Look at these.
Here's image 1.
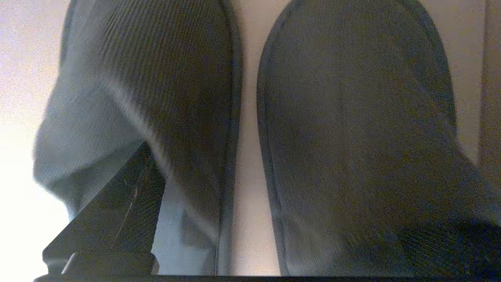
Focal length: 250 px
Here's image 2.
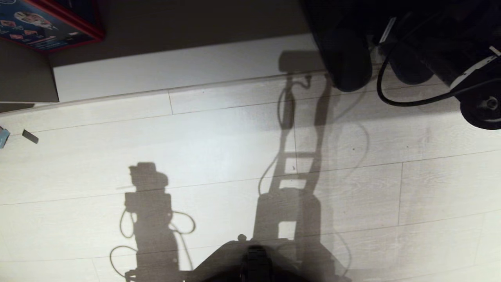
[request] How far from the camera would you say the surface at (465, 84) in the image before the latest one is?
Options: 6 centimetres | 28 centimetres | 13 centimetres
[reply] 13 centimetres
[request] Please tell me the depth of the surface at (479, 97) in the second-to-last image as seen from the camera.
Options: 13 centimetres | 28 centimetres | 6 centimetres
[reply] 13 centimetres
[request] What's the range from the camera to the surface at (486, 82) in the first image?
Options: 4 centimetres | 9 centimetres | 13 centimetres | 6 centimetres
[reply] 13 centimetres
